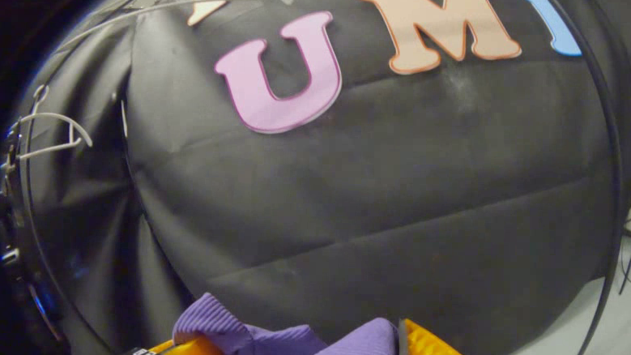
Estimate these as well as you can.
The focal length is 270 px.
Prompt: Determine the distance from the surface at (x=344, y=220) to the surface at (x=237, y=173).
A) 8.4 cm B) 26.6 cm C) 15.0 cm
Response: B

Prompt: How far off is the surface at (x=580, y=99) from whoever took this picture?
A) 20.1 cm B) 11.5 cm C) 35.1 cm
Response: C

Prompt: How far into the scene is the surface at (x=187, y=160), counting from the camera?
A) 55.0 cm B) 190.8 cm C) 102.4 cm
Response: A

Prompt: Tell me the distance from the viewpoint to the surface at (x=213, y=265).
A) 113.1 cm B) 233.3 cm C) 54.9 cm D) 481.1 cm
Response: C

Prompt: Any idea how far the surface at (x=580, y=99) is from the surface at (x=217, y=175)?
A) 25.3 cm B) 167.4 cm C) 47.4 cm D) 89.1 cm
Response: D

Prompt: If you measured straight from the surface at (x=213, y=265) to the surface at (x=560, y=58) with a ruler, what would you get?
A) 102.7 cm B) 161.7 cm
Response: A

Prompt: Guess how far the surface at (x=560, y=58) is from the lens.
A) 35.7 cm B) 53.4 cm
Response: A

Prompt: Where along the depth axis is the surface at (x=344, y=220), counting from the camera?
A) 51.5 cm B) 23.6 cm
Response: A

